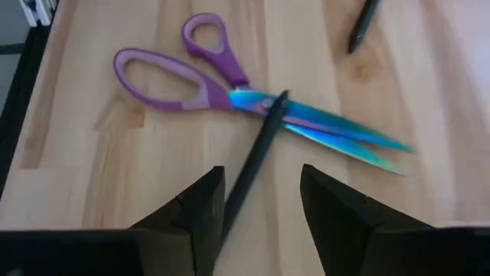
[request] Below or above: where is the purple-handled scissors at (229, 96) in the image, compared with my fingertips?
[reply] Above.
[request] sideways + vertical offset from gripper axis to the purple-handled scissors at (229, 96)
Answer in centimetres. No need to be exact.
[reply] left 2 / up 2
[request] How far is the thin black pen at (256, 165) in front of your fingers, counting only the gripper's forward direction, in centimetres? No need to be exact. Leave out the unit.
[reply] 4
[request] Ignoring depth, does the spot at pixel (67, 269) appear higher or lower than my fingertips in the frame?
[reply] Lower.
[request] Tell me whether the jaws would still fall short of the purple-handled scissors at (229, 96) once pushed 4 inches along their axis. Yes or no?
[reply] No.
